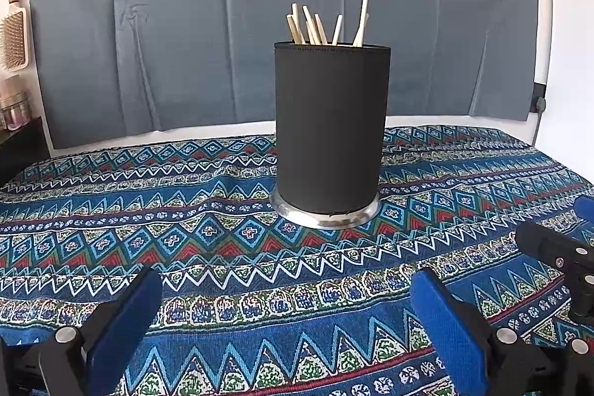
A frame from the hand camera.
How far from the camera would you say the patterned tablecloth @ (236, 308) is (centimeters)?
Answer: 20.2 centimeters.
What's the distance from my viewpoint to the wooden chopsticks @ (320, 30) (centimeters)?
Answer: 29.3 centimeters.
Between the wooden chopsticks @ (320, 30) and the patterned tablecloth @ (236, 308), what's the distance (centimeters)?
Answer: 27.3 centimeters.
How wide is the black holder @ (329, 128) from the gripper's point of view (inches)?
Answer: 3.8 inches.
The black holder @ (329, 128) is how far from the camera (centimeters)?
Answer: 24.8 centimeters.
